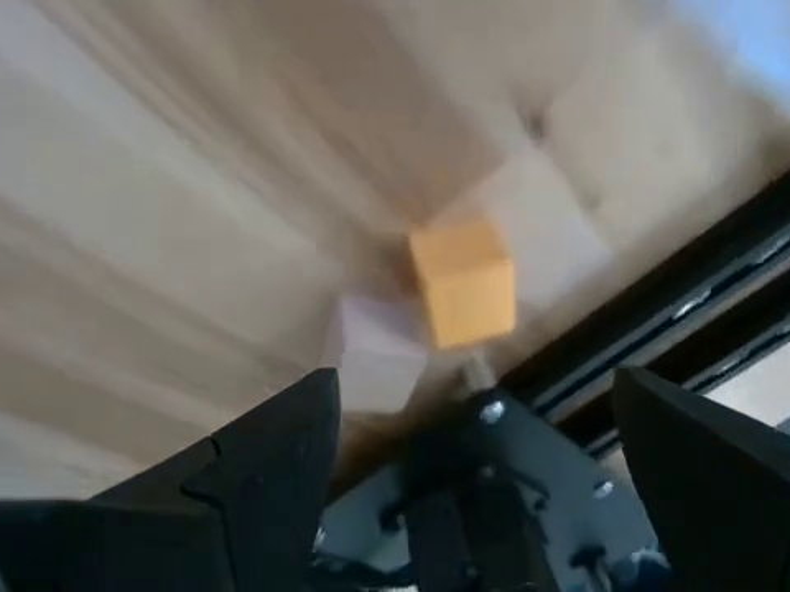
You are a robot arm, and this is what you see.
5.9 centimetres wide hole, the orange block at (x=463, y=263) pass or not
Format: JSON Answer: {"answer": true}
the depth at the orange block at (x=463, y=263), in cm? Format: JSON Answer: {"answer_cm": 17.5}
